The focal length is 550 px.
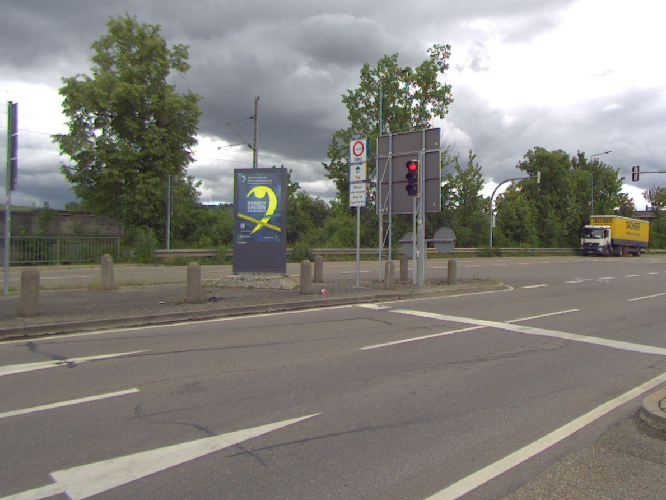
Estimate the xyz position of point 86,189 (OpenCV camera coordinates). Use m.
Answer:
(-10.51, -2.52, 24.18)

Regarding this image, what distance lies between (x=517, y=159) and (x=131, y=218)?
40.3 meters

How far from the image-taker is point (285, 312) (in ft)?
32.8

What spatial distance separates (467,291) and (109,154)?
16615mm

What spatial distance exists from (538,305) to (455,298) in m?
1.88

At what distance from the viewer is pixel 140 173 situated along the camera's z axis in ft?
80.3

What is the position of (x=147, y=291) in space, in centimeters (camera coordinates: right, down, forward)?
(-376, 80, 1148)

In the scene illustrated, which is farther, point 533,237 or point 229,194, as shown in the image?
point 533,237

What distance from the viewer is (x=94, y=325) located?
333 inches

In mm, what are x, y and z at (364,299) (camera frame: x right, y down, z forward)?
(694, 1018, 11991)

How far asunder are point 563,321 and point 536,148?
154 feet

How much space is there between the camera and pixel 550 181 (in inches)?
2144

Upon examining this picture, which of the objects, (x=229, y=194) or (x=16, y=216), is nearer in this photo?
(x=229, y=194)

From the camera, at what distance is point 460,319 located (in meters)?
9.43

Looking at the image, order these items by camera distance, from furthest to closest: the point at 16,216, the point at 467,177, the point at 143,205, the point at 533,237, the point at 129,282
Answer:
the point at 533,237 > the point at 467,177 > the point at 16,216 > the point at 143,205 > the point at 129,282

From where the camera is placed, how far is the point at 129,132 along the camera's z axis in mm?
24700

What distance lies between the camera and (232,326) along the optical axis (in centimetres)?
858

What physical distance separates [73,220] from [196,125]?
6573 mm

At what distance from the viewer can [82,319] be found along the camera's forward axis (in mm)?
8327

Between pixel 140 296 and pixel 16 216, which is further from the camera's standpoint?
pixel 16 216

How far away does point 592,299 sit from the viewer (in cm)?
1279

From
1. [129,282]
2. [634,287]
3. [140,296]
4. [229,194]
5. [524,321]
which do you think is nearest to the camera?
[524,321]

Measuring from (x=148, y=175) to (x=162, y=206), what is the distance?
5.39 feet
